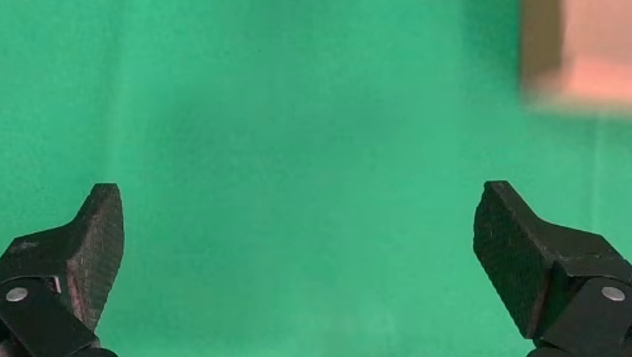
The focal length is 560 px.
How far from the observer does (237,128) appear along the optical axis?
35.2cm

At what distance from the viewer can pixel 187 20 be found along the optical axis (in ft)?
1.140

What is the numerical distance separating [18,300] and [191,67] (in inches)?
10.62

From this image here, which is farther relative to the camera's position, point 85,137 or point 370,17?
point 370,17

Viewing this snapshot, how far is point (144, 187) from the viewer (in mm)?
335

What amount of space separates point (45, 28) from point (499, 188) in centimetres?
29.5

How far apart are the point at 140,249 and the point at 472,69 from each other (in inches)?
10.01

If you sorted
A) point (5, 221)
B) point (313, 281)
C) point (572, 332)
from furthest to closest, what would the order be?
point (313, 281), point (5, 221), point (572, 332)

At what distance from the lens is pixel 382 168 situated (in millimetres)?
375

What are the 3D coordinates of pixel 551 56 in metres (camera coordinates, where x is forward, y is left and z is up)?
(0.375, -0.152, 0.080)

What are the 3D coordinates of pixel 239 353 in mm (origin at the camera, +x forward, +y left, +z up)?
(347, 49, -110)

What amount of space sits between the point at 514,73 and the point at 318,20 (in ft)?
0.475

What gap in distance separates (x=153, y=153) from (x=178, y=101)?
3.7 cm

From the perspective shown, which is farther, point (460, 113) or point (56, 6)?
point (460, 113)

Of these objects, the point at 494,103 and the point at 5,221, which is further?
the point at 494,103

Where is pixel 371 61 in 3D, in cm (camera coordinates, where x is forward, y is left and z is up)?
(37.7, -3.7, 7.9)

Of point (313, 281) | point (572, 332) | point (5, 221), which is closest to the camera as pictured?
point (572, 332)

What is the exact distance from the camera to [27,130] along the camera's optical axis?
0.319 meters

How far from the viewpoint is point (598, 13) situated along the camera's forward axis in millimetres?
419

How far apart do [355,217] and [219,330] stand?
0.372 ft

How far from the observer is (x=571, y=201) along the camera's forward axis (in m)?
0.407

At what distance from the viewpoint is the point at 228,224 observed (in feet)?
1.140

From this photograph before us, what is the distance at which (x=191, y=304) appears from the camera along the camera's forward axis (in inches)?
13.40
